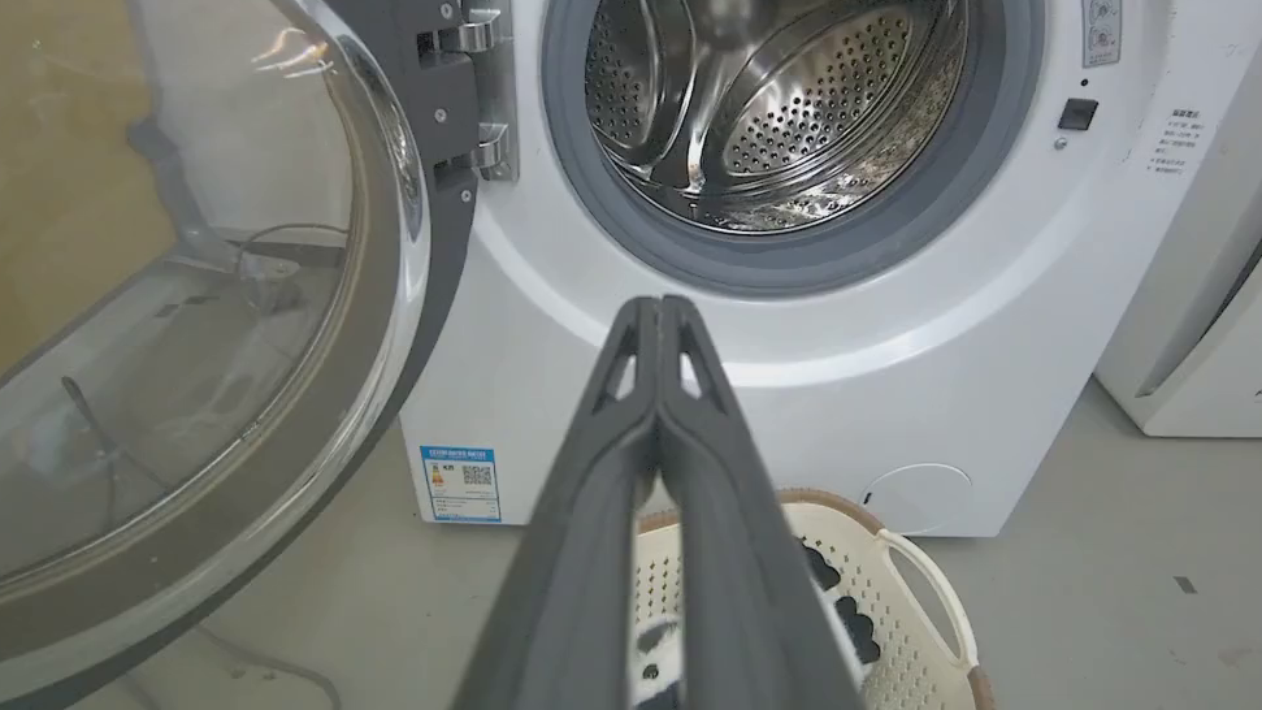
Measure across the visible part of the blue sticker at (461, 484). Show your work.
True span ≈ 7.0 cm
Edges: (425, 484), (497, 484)
Span in the image = 497 − 425 = 72 px
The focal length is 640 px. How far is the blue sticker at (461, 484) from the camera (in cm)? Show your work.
Depth = focal length × true span ÷ span in the image = 640 × 7.0 ÷ 72 = 62.2 cm
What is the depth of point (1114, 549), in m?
0.698
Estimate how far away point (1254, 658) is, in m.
0.591
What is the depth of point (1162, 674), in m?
0.580
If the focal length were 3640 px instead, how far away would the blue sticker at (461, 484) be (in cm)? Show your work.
Depth = focal length × true span ÷ span in the image = 3640 × 7.0 ÷ 72 = 353.9 cm
